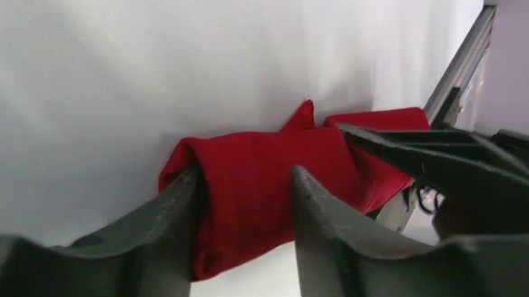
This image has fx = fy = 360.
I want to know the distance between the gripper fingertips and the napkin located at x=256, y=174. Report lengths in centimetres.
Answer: Approximately 0.9 centimetres.
